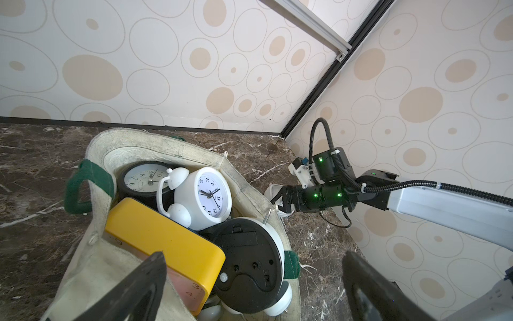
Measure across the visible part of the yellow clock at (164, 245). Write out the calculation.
Real size ≈ 13.8 cm
Endpoints: (117, 204), (212, 286)
Size in pixels = √((212 - 117)² + (286 - 204)²) = 125 px
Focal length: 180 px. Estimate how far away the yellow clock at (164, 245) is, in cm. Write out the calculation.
Distance from the camera = focal length × real size / size in pixels = 180 × 13.8 / 125 = 19.9 cm
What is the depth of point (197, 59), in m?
0.49
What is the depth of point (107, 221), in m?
0.19
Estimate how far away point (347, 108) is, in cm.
74.6
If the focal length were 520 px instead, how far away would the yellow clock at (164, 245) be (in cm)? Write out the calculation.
Distance from the camera = focal length × real size / size in pixels = 520 × 13.8 / 125 = 57.4 cm
